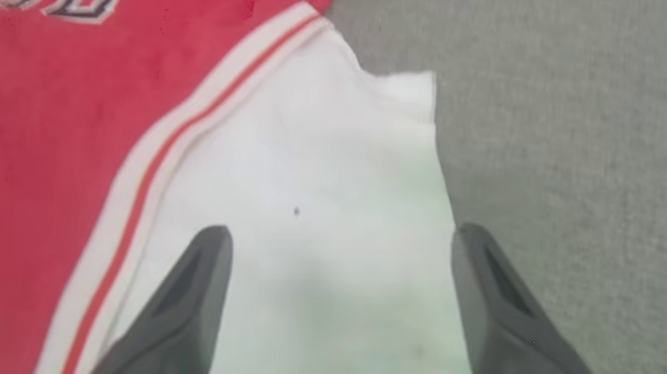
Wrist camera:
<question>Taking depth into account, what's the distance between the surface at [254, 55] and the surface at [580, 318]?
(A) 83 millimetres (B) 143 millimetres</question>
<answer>(B)</answer>
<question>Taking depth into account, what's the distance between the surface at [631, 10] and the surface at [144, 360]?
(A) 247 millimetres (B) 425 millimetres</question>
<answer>(A)</answer>
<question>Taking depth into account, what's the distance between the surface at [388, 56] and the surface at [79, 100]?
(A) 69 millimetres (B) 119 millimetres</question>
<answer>(B)</answer>
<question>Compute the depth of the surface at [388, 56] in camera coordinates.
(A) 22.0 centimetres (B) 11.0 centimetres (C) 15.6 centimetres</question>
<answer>(A)</answer>
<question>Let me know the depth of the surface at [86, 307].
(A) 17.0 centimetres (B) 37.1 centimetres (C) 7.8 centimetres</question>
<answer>(A)</answer>
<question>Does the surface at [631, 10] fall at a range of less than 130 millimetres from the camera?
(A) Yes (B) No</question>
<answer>(B)</answer>
